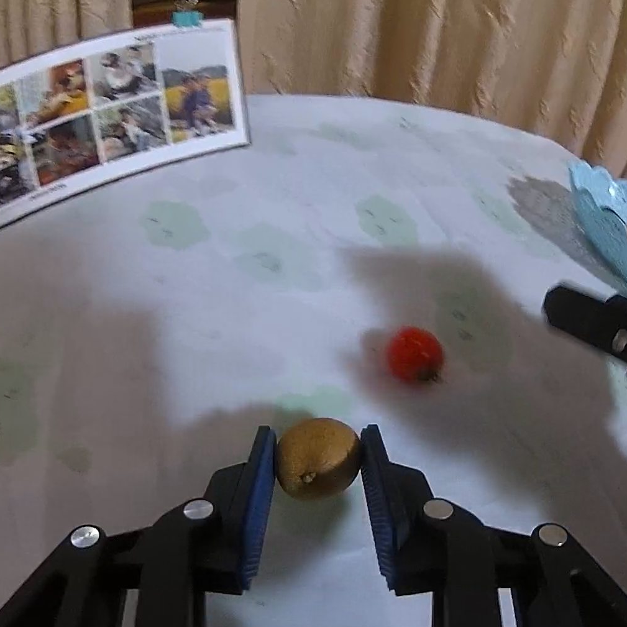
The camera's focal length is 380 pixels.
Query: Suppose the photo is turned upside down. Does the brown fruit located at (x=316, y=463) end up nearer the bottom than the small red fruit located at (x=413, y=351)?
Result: no
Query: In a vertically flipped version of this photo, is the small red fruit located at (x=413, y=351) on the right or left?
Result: right
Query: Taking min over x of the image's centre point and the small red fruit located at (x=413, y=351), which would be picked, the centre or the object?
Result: the centre
